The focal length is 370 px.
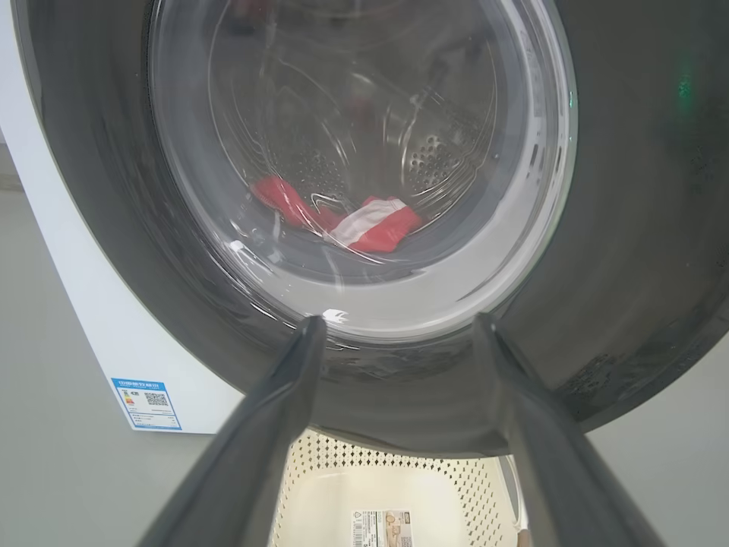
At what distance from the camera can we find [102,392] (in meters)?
0.567

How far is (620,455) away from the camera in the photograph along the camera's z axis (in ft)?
1.957

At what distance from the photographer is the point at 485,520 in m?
0.447

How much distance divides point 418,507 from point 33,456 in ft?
1.665

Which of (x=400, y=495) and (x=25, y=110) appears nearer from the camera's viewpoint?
(x=25, y=110)

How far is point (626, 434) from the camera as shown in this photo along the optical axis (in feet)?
2.106

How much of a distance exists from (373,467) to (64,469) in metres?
0.398

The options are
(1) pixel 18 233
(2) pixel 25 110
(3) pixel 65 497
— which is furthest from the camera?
(1) pixel 18 233

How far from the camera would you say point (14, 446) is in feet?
1.580

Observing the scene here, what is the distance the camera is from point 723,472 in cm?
59.5

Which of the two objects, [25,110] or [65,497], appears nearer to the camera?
[25,110]

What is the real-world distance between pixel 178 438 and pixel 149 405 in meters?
0.069

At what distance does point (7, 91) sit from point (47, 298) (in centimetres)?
51.7

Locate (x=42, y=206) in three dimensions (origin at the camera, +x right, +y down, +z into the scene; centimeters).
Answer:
(-29.9, -6.2, 36.1)

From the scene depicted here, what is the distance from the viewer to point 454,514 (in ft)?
1.602

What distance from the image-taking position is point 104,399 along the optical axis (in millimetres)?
559

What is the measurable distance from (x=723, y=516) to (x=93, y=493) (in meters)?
0.952

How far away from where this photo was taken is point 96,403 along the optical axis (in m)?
0.552

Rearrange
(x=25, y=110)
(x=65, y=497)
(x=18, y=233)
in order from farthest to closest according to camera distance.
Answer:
1. (x=18, y=233)
2. (x=65, y=497)
3. (x=25, y=110)

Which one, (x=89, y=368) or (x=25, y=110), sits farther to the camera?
(x=89, y=368)

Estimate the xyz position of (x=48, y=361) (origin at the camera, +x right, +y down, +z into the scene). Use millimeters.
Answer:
(-491, 137, 593)

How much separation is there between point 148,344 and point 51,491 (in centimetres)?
22.2

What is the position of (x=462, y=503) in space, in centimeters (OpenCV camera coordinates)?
(13.9, 33.1, 50.0)
